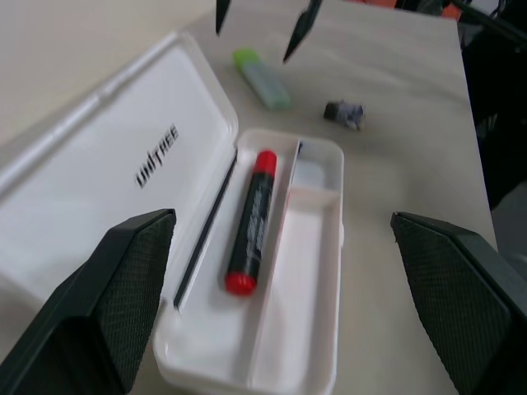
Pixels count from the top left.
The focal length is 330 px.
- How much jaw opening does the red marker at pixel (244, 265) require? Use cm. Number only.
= 1.6
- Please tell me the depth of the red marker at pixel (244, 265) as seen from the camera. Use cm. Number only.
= 18.1
